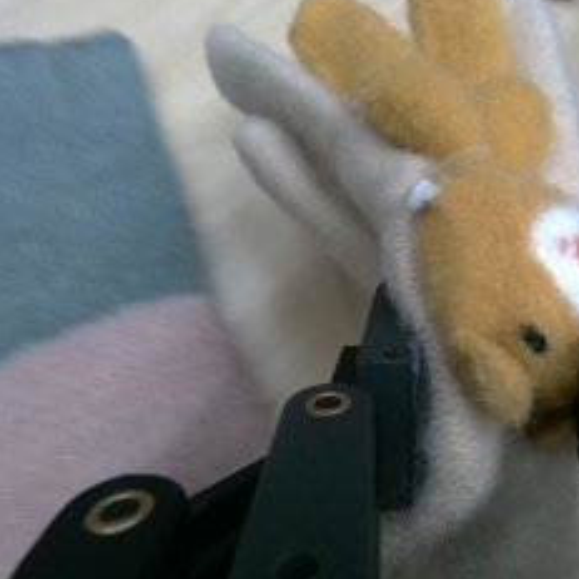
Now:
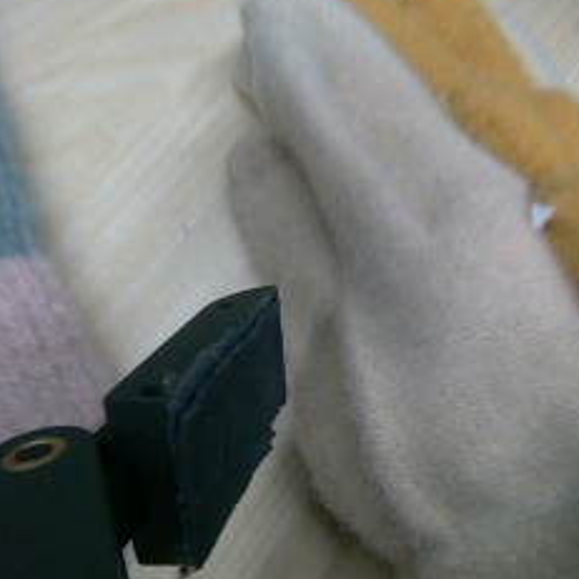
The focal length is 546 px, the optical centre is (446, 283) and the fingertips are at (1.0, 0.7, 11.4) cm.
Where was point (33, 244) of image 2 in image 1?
[201, 284]
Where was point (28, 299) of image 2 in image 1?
[203, 327]
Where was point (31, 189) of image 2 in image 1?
[196, 237]
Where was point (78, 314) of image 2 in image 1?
[234, 341]
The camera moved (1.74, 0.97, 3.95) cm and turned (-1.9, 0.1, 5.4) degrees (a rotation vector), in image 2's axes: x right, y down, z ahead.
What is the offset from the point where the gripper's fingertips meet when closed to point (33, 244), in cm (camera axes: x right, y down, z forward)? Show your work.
In image 1: (201, 284)
Lens distortion: small
Corrected for the turn = (201, 284) rotated by (1.9, -0.1, -5.4) degrees = (200, 289)
Parallax in x = 200 − 33 = 167 px
Pixels from centre = 200 − 446 = -246 px
Depth = (focal length × move right − pixels from centre × move ahead) ÷ parallax = (546 × 1.74 − (-246) × 3.95) ÷ 167 = (950.04 − (-971.7)) ÷ 167 = 1921.74 ÷ 167 = 11.5 cm
Right of the camera = (x − centre x) × depth ÷ focal length = (33 − 446) × 11.5 ÷ 546 = -8.7 cm
Down from the camera = (y − centre y) × depth ÷ focal length = (244 − 283) × 11.5 ÷ 546 = -0.8 cm
Offset = (right, down, depth) − fingertips = (-8.7, -0.8, 11.5) − (1.0, 0.7, 11.4) = (-9.7, -1.5, 0.1) cm
If I closed now, would that point be between the fingertips? no
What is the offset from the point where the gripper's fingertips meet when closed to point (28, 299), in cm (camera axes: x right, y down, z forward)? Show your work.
In image 1: (203, 327)
Lens distortion: small
Corrected for the turn = (203, 327) rotated by (1.9, -0.1, -5.4) degrees = (207, 332)
Parallax in x = 207 − 28 = 179 px
Pixels from centre = 207 − 446 = -239 px
Depth = (focal length × move right − pixels from centre × move ahead) ÷ parallax = (546 × 1.74 − (-239) × 3.95) ÷ 179 = (950.04 − (-944.05)) ÷ 179 = 1894.09 ÷ 179 = 10.6 cm
Right of the camera = (x − centre x) × depth ÷ focal length = (28 − 446) × 10.6 ÷ 546 = -8.1 cm
Down from the camera = (y − centre y) × depth ÷ focal length = (299 − 283) × 10.6 ÷ 546 = 0.3 cm
Offset = (right, down, depth) − fingertips = (-8.1, 0.3, 10.6) − (1.0, 0.7, 11.4) = (-9.1, -0.4, -0.8) cm
If I closed now, would that point be between the fingertips? no
